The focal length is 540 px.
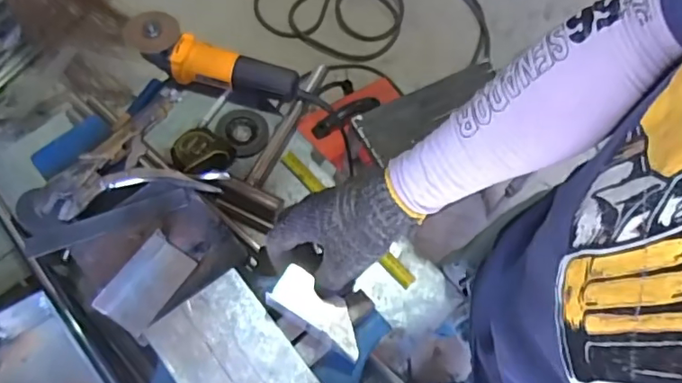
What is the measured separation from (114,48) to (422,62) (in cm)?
89.8

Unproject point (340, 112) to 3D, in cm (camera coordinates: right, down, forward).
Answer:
(-0.2, -18.5, 127.4)

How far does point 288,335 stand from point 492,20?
1.486m

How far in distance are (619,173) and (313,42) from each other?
1.382 metres

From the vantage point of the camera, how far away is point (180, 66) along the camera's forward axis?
0.866 metres

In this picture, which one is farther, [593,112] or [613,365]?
[593,112]

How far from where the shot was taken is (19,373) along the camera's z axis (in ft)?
2.211

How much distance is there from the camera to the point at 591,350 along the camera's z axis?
322mm

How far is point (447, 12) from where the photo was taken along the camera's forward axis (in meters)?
1.756

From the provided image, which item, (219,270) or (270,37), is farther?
(270,37)

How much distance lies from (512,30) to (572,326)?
5.008ft

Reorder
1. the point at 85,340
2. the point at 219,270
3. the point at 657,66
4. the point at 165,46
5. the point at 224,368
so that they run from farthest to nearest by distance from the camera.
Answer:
the point at 165,46 → the point at 85,340 → the point at 219,270 → the point at 224,368 → the point at 657,66

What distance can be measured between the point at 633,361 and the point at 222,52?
2.461 ft

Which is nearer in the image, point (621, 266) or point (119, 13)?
point (621, 266)

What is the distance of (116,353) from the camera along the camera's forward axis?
0.679 m

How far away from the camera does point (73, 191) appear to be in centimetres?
62.8

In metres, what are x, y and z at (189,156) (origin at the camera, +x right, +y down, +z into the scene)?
(-0.231, -0.053, 0.819)

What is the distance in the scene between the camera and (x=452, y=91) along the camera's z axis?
1.127m

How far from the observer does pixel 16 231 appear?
2.296 feet

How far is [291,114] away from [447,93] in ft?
1.291

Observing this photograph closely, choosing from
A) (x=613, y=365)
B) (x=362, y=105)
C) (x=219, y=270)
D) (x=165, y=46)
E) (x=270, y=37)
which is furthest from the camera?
(x=270, y=37)

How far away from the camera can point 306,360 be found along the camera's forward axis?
0.498 meters

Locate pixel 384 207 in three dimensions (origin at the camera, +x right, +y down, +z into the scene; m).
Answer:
(0.037, 0.013, 0.458)
